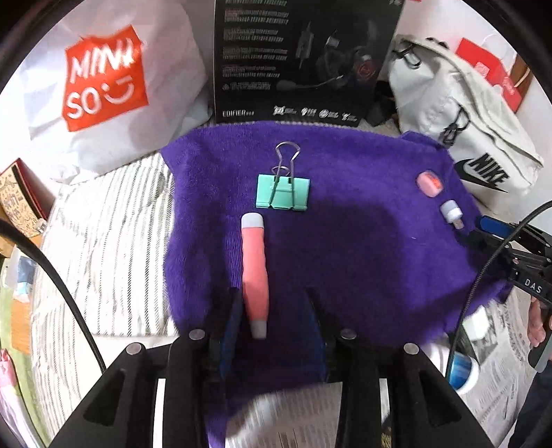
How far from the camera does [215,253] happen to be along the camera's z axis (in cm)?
13.8

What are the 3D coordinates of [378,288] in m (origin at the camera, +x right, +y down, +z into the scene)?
(0.081, 0.049, 0.149)

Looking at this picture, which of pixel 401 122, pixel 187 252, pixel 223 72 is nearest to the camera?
pixel 187 252

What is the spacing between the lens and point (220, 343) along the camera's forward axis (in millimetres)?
70

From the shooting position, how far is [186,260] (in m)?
0.114

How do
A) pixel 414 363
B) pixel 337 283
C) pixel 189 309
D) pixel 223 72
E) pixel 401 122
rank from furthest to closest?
1. pixel 401 122
2. pixel 223 72
3. pixel 337 283
4. pixel 189 309
5. pixel 414 363

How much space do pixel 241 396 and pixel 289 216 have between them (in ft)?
0.455

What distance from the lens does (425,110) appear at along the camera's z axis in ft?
0.718

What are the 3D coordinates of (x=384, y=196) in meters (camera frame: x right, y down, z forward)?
(0.115, -0.031, 0.205)

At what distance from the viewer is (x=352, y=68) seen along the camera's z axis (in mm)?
204

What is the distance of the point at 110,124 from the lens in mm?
132

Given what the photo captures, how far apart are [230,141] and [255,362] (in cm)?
18.0

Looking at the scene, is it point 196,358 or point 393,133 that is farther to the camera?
point 393,133

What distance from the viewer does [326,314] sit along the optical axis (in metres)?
0.091

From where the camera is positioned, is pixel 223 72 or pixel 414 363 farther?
pixel 223 72

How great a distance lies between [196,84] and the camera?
18.7cm

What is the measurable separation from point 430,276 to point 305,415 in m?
0.162

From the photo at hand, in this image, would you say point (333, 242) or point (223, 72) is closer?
point (333, 242)

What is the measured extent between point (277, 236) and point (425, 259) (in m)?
0.147

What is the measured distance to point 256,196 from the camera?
0.595 feet

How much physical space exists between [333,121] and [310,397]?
32.0 centimetres

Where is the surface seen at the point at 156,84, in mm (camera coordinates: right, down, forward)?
(-99, -121, 132)

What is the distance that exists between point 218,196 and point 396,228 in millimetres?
165
